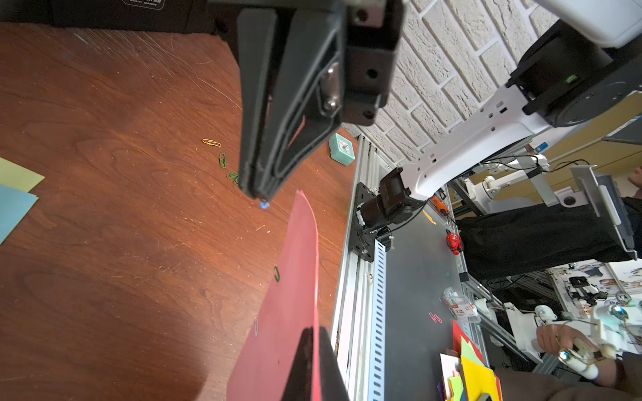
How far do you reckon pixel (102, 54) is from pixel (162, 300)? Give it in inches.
That's roughly 12.7 in.

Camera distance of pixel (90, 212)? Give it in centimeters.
About 23.6 cm from the camera.

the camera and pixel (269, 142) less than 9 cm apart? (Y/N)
N

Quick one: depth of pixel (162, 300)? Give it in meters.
Maybe 0.245 m.

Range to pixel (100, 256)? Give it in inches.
It's roughly 9.0 in from the lens.

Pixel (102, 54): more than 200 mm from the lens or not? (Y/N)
Y

